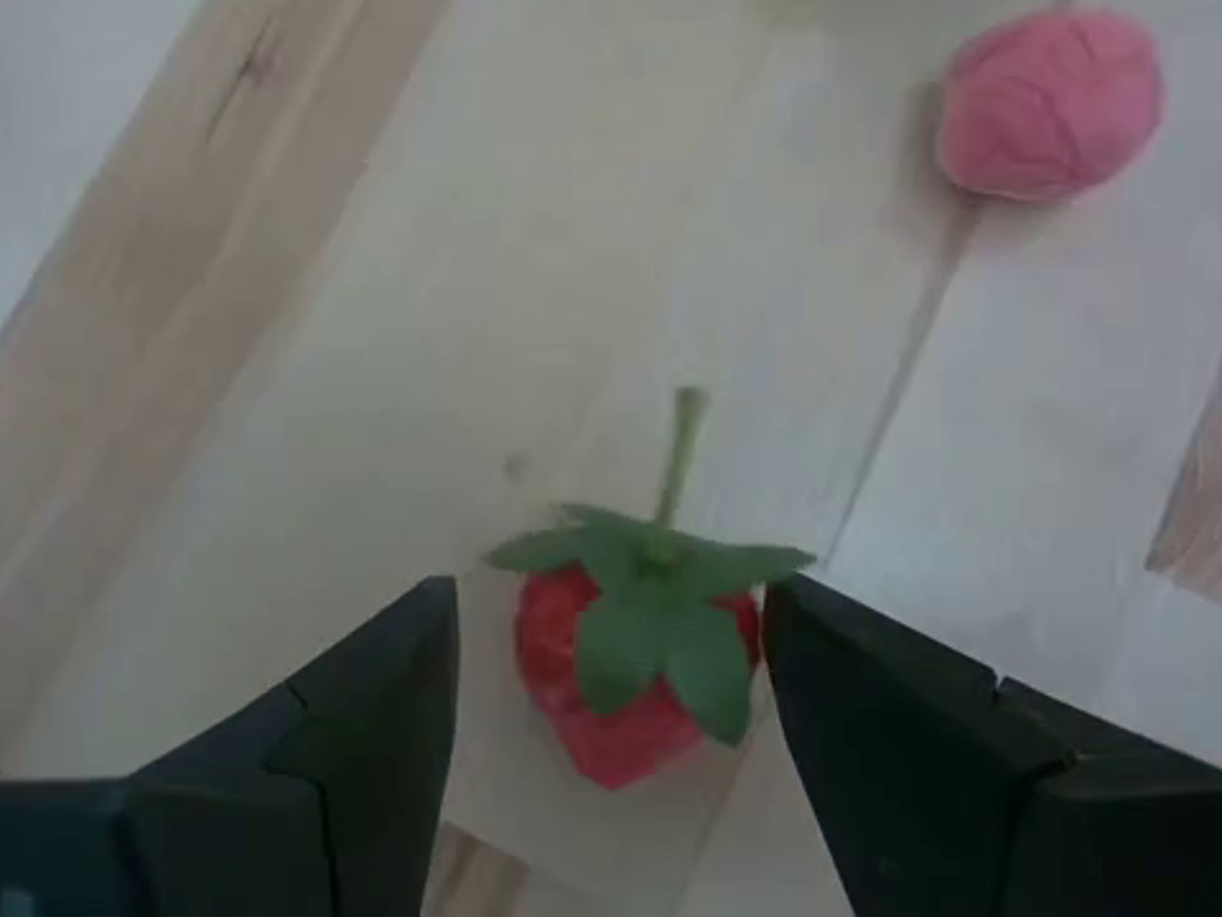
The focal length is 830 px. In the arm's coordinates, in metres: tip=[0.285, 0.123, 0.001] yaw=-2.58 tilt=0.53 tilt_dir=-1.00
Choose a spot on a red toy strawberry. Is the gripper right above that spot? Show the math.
Red toy strawberry: at (637, 620)
Spot straight below the gripper: (614, 603)
Offset right in the picture ≈ 0.003 m
Offset up in the picture ≈ -0.002 m
Picture right, in the arm's axes = (cos(yaw), sin(yaw)) = (cos(-2.58), sin(-2.58)) = (-0.846, -0.533)
Picture up, in the arm's axes = (-sin(yaw), cos(yaw)) = (0.533, -0.846)
Move = offset right × picture right + offset up × picture up = 0.003 × (-0.846, -0.533) + (-0.002) × (0.533, -0.846) = (-0.004, 0.000) m
Target = tip + move = (0.285, 0.123) + (-0.004, 0.000) = (0.281, 0.123) m
Distance to move = √((-0.004)² + 0.000²) = 0.004 m
Lined up (within 0.02 m)? 0.004 < 0.02, so yes
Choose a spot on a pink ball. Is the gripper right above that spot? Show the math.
Pink ball: at (1055, 85)
Spot straight below the gripper: (614, 603)
Offset right in the picture ≈ 0.064 m
Offset up in the picture ≈ 0.073 m
Picture right, in the arm's axes = (cos(yaw), sin(yaw)) = (cos(-2.58), sin(-2.58)) = (-0.846, -0.533)
Picture up, in the arm's axes = (-sin(yaw), cos(yaw)) = (0.533, -0.846)
Move = offset right × picture right + offset up × picture up = 0.064 × (-0.846, -0.533) + 0.073 × (0.533, -0.846) = (-0.015, -0.096) m
Target = tip + move = (0.285, 0.123) + (-0.015, -0.096) = (0.270, 0.027) m
Distance to move = √((-0.015)² + (-0.096)²) = 0.097 m
Lined up (within 0.02 m)? 0.097 ≥ 0.02, so no
